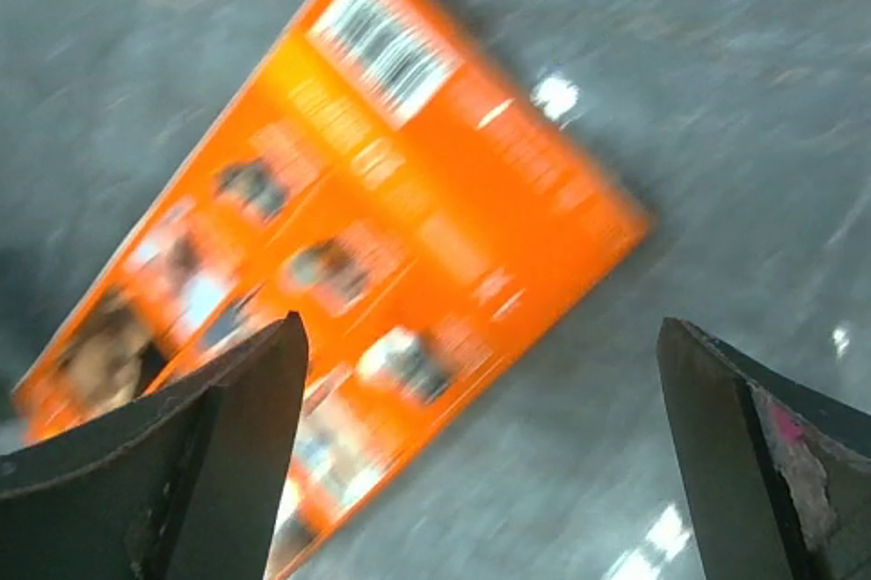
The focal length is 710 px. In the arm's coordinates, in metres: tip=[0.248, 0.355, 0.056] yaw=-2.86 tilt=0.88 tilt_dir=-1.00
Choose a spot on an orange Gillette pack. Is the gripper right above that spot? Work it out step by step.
Orange Gillette pack: pixel (378, 191)
Where the gripper would land: (505, 325)
Error right in the image ≈ -0.032 m
Error up in the image ≈ 0.032 m
Image right, in the arm's axes = (cos(yaw), sin(yaw)) = (cos(-2.86), sin(-2.86)) = (-0.961, -0.278)
Image up, in the arm's axes = (-sin(yaw), cos(yaw)) = (0.278, -0.961)
Move = error right * image right + error up * image up = -0.032 * (-0.961, -0.278) + 0.032 * (0.278, -0.961) = (0.040, -0.022) m
Target = tip + move = (0.248, 0.355) + (0.040, -0.022) = (0.288, 0.333) m
Length of the move = sqrt(0.040^2 + (-0.022)^2) = 0.046 m
Lined up (within 0.02 m)? 0.046 >= 0.02, so no
